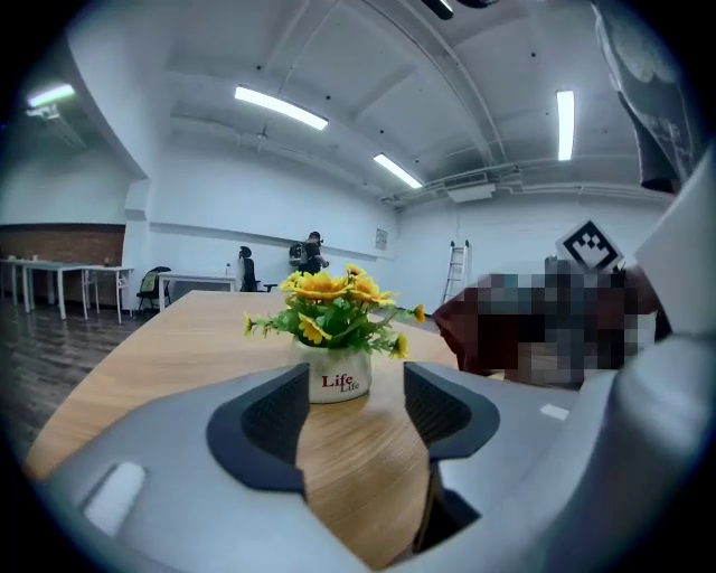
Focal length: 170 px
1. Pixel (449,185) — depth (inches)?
Around 117.8in.
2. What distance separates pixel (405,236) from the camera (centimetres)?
Around 475.3cm.
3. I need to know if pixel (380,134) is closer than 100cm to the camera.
No.
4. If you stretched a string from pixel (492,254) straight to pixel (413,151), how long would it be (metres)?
Around 2.730m.
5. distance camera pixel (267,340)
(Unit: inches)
Around 13.8in.
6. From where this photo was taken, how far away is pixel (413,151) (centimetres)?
Around 279.6cm.
